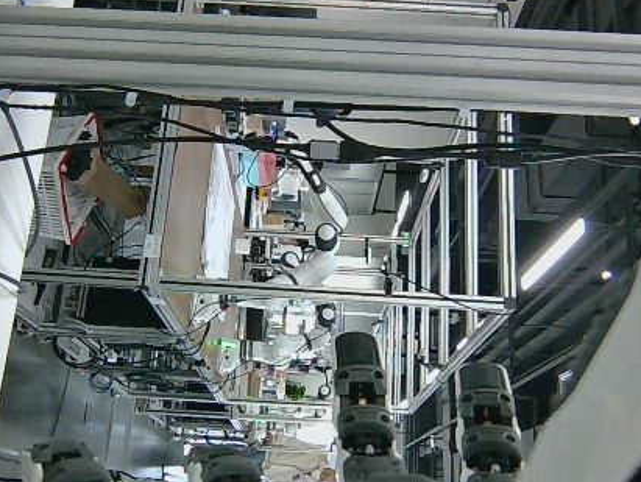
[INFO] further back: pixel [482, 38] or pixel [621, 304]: Pixel [482, 38].
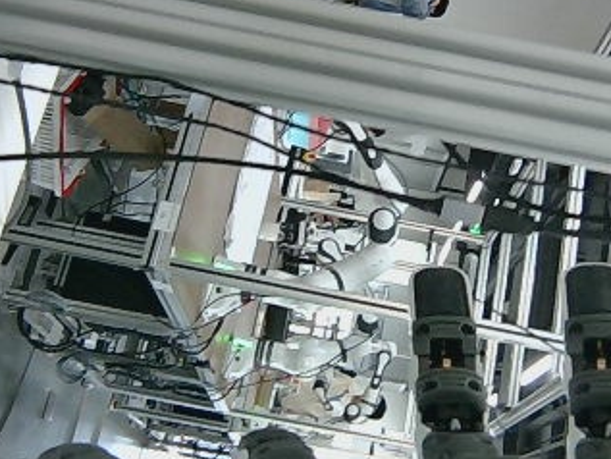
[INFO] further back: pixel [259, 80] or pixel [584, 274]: Pixel [259, 80].
